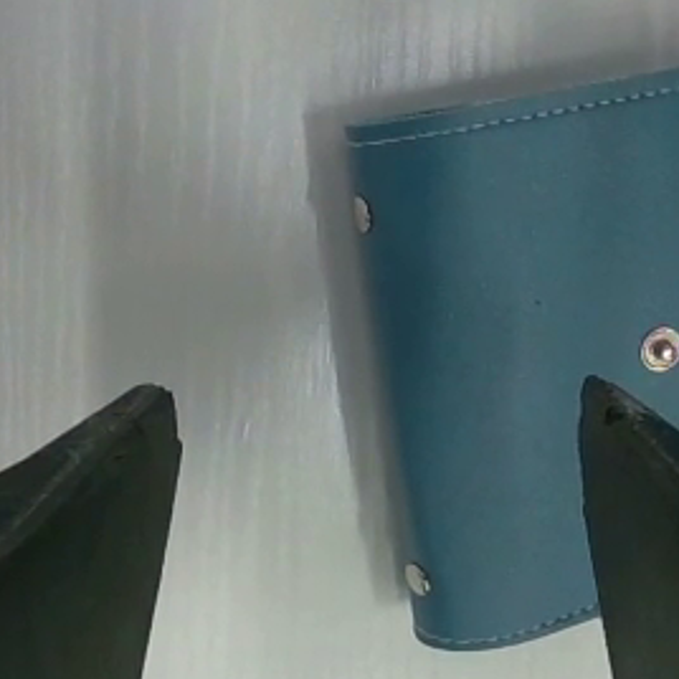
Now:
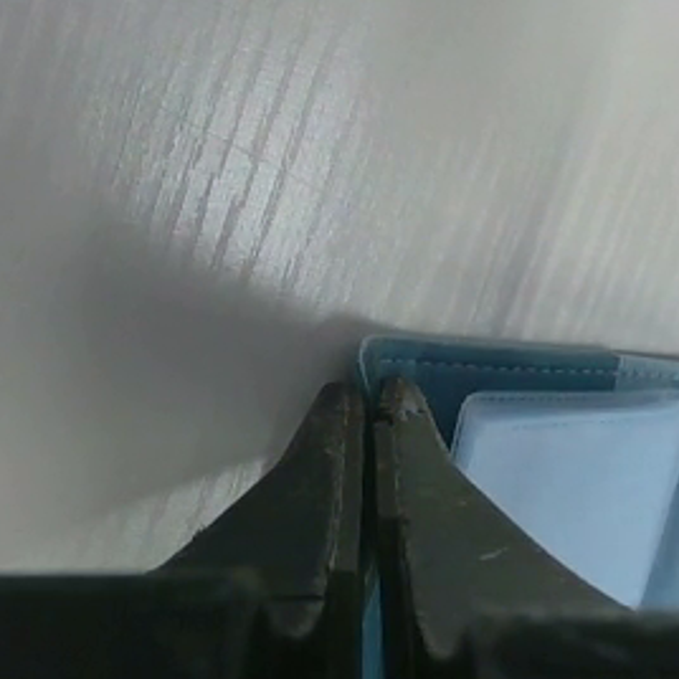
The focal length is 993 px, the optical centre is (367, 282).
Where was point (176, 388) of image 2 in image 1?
[115, 272]
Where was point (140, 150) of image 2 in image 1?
[23, 90]
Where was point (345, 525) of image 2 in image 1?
on the gripper
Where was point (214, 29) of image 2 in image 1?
out of view
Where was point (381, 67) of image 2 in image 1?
out of view
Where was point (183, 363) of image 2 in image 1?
[115, 251]
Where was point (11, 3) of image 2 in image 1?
out of view
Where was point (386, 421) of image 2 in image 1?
on the gripper
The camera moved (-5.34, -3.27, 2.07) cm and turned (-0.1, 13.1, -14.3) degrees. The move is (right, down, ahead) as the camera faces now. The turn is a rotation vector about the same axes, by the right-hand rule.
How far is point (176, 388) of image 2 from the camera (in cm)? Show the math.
Same point in image 1: (115, 272)
Lens distortion: small
With the camera's turn undone = (115, 272) rotated by (0.1, -13.1, 14.3) degrees = (-132, 172)
Shift in x = -132 - 176 = -308 px
Pixels from centre = -132 - 367 = -499 px
Depth = (focal length × move right - pixels from centre × move ahead) / shift = (993 × (-5.34) - (-499) × 2.07) / (-308) = (-5302.62 - (-1032.93)) / (-308) = -4269.69 / (-308) = 13.9 cm
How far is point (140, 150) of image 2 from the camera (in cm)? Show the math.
Same point in image 1: (23, 90)
Lens distortion: small
With the camera's turn undone = (23, 90) rotated by (0.1, -13.1, 14.3) degrees = (-188, -51)
Shift in x = -188 - 140 = -328 px
Pixels from centre = -188 - 367 = -555 px
Depth = (focal length × move right - pixels from centre × move ahead) / shift = (993 × (-5.34) - (-555) × 2.07) / (-328) = (-5302.62 - (-1148.85)) / (-328) = -4153.77 / (-328) = 12.7 cm
